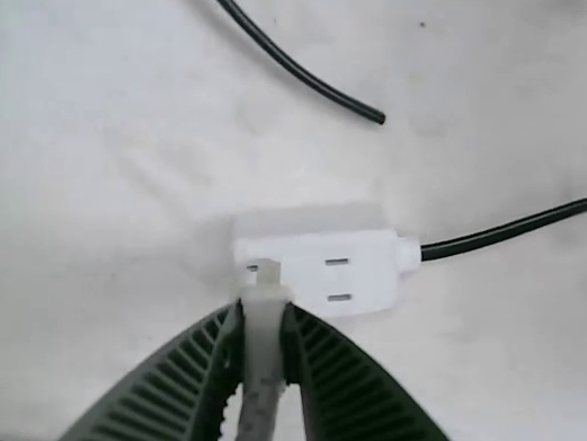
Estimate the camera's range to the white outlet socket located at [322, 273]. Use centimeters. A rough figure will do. 16 centimeters from the camera.
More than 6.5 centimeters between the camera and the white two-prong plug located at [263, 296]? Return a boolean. true
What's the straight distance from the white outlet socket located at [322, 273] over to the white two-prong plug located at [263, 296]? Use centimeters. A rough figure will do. Around 3 centimeters, point to point.
